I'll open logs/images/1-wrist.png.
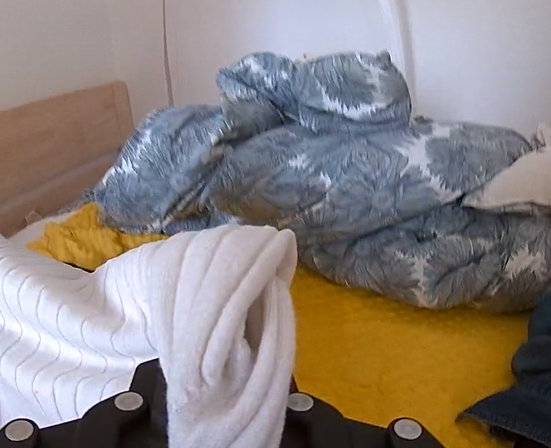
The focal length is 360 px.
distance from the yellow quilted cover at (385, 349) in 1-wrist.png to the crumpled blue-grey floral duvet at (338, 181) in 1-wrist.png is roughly 25cm
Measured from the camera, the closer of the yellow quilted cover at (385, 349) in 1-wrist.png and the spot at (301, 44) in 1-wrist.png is the yellow quilted cover at (385, 349) in 1-wrist.png.
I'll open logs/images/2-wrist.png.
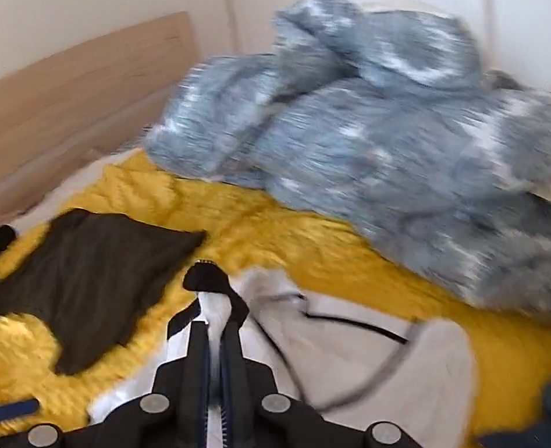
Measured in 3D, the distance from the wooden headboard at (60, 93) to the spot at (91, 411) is 103cm.
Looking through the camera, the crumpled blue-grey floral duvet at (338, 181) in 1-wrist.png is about 52cm away.
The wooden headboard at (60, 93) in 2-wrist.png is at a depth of 97cm.
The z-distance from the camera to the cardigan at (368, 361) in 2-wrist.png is 42cm.
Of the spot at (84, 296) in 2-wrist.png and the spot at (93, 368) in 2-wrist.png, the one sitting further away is the spot at (84, 296) in 2-wrist.png.
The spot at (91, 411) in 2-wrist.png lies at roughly 36cm from the camera.
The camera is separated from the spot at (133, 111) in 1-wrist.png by 151cm.
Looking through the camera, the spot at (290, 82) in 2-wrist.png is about 51cm away.
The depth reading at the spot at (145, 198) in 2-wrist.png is 78cm.
